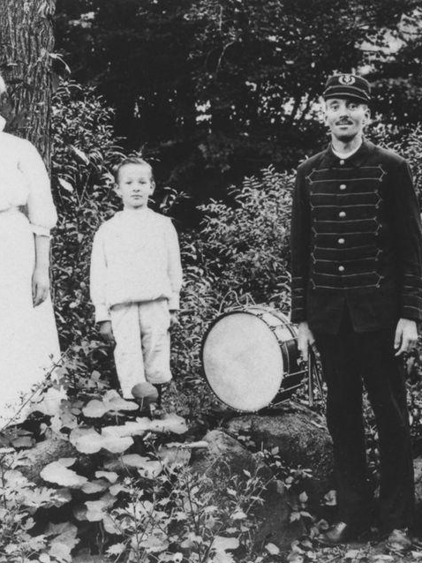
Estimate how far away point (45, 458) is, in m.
3.94
